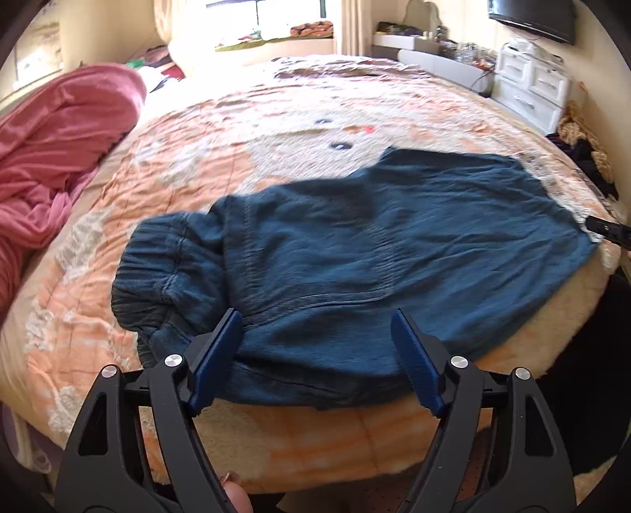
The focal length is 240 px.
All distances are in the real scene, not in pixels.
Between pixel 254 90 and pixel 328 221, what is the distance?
684 millimetres

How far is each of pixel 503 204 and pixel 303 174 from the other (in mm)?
236

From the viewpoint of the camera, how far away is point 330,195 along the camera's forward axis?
20.1 cm

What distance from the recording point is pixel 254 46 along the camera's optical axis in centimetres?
191.8

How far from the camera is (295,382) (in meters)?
0.105

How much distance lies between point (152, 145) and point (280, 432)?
58.6cm

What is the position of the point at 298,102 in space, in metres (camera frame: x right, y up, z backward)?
(-0.039, 0.349, -0.489)

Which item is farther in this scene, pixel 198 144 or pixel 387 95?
pixel 387 95

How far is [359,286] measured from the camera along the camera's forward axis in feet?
0.472

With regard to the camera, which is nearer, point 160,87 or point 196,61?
point 160,87

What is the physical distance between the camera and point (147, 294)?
103mm

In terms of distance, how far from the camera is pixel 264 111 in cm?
46.4

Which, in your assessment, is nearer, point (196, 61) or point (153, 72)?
point (153, 72)

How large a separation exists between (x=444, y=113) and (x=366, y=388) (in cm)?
57.1

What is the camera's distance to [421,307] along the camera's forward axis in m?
0.141

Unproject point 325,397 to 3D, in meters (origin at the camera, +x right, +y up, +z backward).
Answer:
(0.005, -0.071, -0.104)

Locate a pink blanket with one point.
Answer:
[59, 150]

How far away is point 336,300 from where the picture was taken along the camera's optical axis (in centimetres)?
13.2
